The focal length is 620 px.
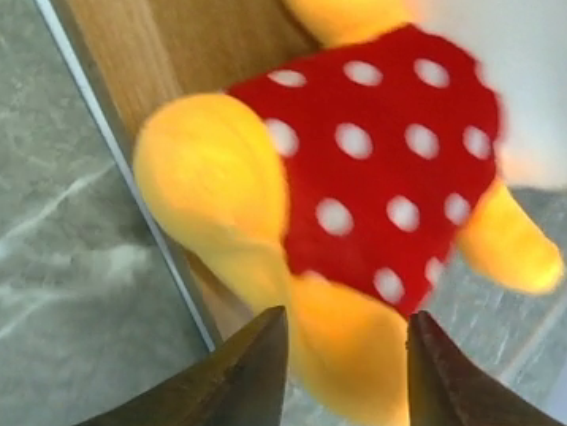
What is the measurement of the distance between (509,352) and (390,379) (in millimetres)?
269

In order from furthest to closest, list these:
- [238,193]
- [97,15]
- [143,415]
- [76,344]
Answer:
[76,344], [97,15], [238,193], [143,415]

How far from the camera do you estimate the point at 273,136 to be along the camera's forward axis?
15.1cm

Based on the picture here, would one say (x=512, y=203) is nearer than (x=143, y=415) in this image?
No

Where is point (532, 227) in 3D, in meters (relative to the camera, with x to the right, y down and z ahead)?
(0.082, 0.005, 0.196)

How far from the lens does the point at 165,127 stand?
0.141 metres

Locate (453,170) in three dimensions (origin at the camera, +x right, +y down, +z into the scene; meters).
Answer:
(0.048, -0.012, 0.171)

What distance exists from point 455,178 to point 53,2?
0.370ft

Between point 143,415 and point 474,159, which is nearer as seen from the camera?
point 143,415

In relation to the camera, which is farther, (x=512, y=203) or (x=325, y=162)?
(x=512, y=203)

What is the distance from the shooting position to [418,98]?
0.166m

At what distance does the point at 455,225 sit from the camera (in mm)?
177

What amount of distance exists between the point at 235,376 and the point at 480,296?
28.0 cm

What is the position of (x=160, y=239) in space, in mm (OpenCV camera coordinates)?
(-37, 9, 199)

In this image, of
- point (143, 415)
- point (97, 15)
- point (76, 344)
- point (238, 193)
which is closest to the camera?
point (143, 415)

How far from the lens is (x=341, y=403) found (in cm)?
16.0

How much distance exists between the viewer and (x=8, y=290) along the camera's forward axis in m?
0.174

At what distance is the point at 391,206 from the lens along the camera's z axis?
0.531 feet

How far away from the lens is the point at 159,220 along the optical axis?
0.149m

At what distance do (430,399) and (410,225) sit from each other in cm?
7.5

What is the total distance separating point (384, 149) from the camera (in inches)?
6.33
